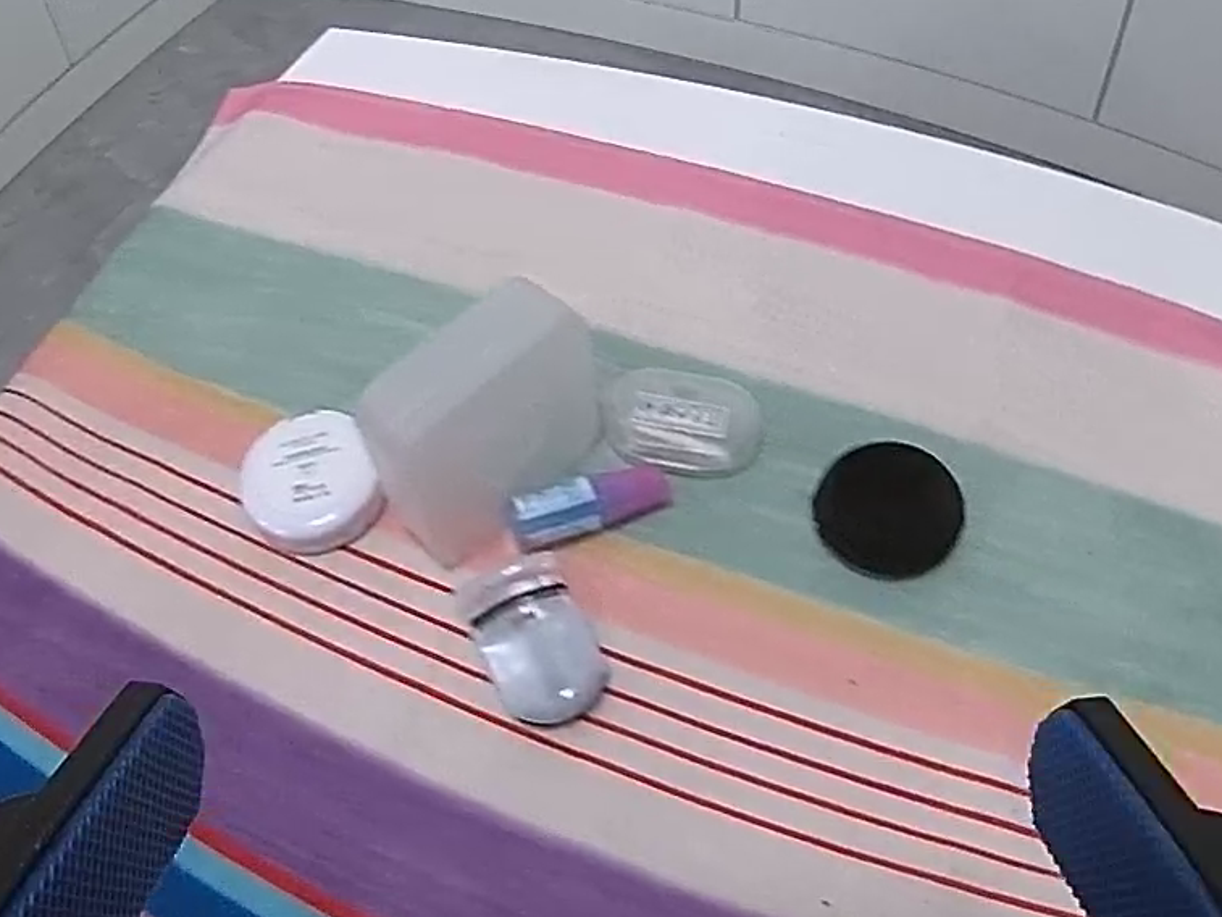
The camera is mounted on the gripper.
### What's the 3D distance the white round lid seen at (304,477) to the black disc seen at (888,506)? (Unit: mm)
214 millimetres

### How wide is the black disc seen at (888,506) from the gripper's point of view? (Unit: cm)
5.4 centimetres

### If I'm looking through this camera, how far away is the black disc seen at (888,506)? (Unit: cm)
34.8 centimetres

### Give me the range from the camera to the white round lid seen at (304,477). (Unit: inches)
14.1 inches

